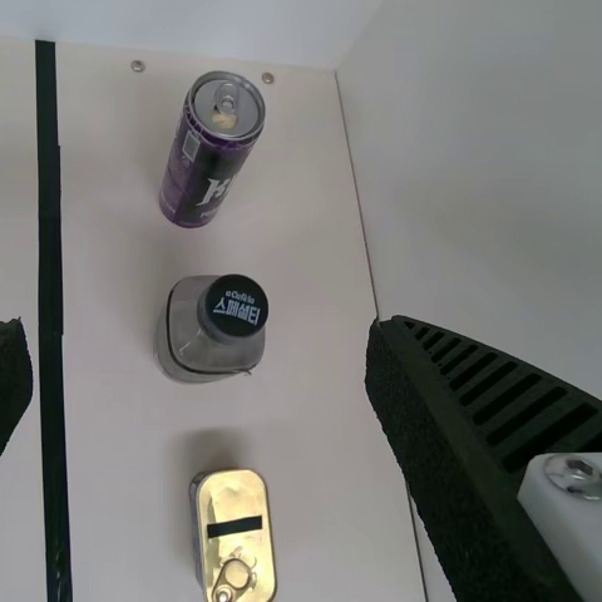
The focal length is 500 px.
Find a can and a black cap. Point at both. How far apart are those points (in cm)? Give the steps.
Can: pixel (221, 124), depth: about 33.3 cm
Black cap: pixel (237, 307), depth: about 28.6 cm
Gap across the image: about 12.4 cm
Depth gap = 33.3 - 28.6 = 4.7 cm
Total distance = sqrt(gap across the image^2 + depth gap^2) = sqrt(12.4^2 + 4.7^2) = 13.3 cm
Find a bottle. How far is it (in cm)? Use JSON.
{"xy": [212, 320], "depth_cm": 28.1}
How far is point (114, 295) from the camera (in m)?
0.434
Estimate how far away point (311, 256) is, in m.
0.497
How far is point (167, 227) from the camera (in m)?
0.463
